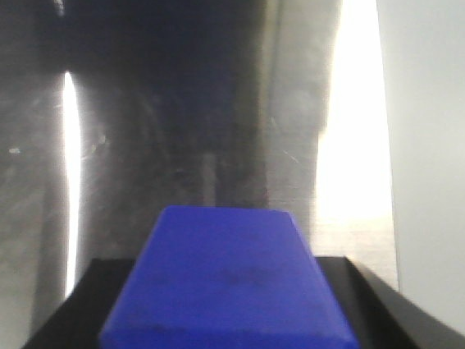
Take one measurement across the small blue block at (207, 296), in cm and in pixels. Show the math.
Physical size ≈ 3.8 cm
Edge pixels: (120, 296), (333, 296)
Apparent size = 333 - 120 = 213 px
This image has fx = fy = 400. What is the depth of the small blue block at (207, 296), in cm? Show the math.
Distance from the camera = focal length * physical size / apparent size = 400 * 3.8 / 213 = 7.1 cm
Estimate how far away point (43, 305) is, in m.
0.214
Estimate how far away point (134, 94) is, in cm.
23.9
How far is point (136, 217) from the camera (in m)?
0.225
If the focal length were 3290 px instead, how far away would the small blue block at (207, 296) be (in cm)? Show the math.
Distance from the camera = focal length * physical size / apparent size = 3290 * 3.8 / 213 = 58.7 cm
